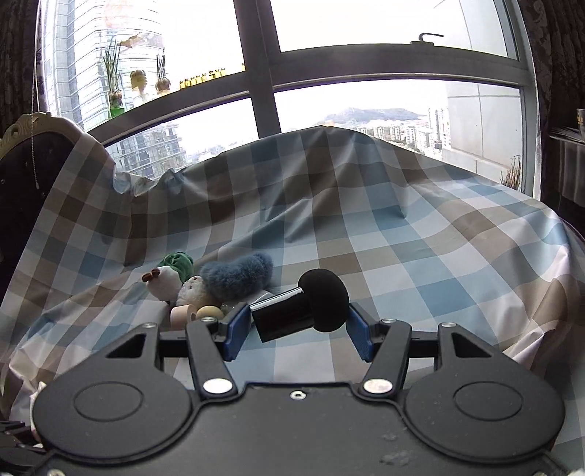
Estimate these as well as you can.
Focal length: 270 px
In camera coordinates, the surface at column 506, row 77 has a depth of 27.7 in.
Comparing how far the surface at column 237, row 82 and the surface at column 286, row 266 are from the camera, the farther is the surface at column 237, row 82.
The depth of the surface at column 338, row 173 is 23.0 in.
Measured from the camera, the surface at column 502, row 145 is 35.9 in away.
The surface at column 511, row 305 is at a depth of 9.8 in.
From the viewpoint of this photo, the surface at column 320, row 26 is 27.0 in away.
As the crow flies, the surface at column 338, row 173 to the surface at column 511, row 305 is 17.3 in.
